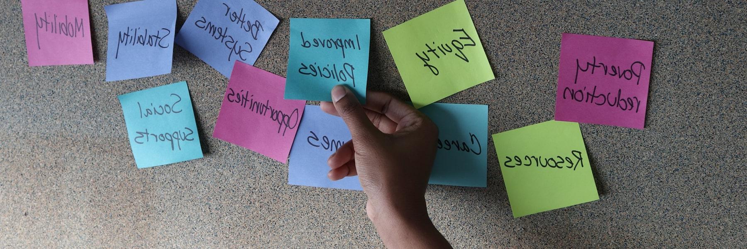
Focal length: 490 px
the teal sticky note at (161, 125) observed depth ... 49 centimetres
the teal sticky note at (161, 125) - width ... 8 centimetres
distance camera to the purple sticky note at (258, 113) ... 47 centimetres
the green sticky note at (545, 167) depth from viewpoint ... 43 centimetres
